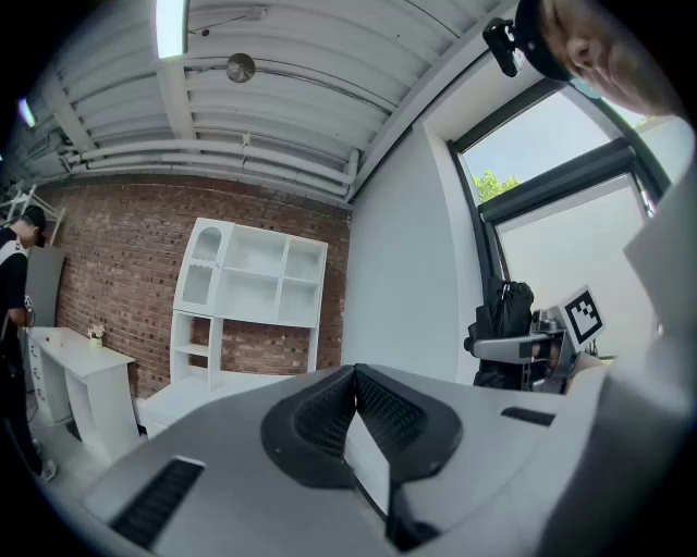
Compute the depth of the spot at (286, 280) in camera coordinates.
[A] 238.5 centimeters
[B] 113.5 centimeters

B

Compute the depth of the cabinet seen at (245, 293) in camera coordinates.
[A] 27.8 centimeters
[B] 116.2 centimeters
[C] 56.9 centimeters
[D] 13.6 centimeters

B

Please tell me the depth of the spot at (376, 292) as seen from the camera.
[A] 176.8 centimeters
[B] 289.4 centimeters
[C] 108.0 centimeters

C

Is it the spot at (339, 325) or the spot at (322, 256) that's closer to the camera?
[A] the spot at (339, 325)
[B] the spot at (322, 256)

B

Work out how far the spot at (376, 292) is from the cabinet seen at (245, 293).
[A] 99.9 centimeters
[B] 200.4 centimeters
[C] 70.5 centimeters
[D] 141.5 centimeters

A

Which is nearer to us in this shot, the spot at (395, 283) or the spot at (335, 166)?
[A] the spot at (335, 166)
[B] the spot at (395, 283)

B

distance the spot at (455, 309) and the spot at (335, 166)
[A] 249.2 centimeters
[B] 173.8 centimeters

B

